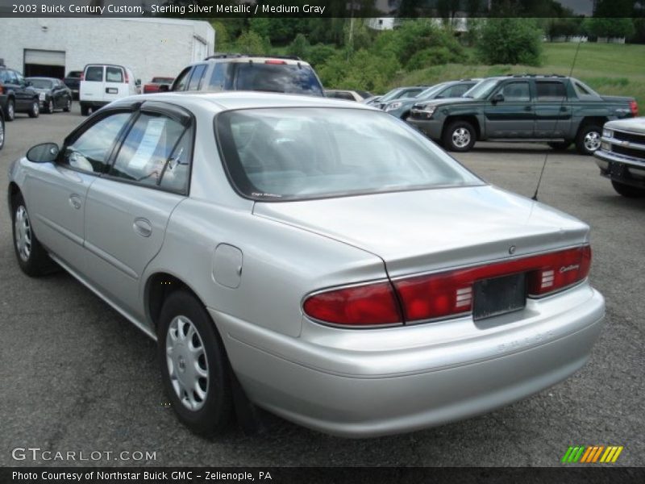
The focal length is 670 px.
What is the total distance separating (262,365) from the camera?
8.21 ft

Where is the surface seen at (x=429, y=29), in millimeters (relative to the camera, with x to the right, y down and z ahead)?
(9226, -18347, 58062)

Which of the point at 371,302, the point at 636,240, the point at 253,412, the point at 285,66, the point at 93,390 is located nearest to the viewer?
the point at 371,302

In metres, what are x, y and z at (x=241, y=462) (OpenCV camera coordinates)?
(-0.34, 0.92, 2.79)

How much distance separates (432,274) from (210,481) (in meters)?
1.21

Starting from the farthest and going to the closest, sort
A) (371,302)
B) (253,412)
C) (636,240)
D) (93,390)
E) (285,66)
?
(285,66), (636,240), (93,390), (253,412), (371,302)

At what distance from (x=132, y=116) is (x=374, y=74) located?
46985 millimetres

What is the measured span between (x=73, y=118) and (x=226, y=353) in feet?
80.9

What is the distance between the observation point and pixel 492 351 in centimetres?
249

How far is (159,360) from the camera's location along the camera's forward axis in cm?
322

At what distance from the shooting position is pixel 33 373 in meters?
3.53

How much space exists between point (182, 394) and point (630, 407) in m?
2.20

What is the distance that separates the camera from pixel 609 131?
9172 mm

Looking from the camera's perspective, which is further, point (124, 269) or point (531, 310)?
point (124, 269)

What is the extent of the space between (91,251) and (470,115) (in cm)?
1343

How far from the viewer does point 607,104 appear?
16.2 m

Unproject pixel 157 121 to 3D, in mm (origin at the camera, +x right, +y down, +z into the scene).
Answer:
(-884, -646, 3604)

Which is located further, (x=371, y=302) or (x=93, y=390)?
(x=93, y=390)

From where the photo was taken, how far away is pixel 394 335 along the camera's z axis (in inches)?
93.0

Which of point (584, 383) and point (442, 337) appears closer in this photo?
point (442, 337)

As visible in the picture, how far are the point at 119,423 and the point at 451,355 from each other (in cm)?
160

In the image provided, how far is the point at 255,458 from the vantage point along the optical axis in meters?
2.83

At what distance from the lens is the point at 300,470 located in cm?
276
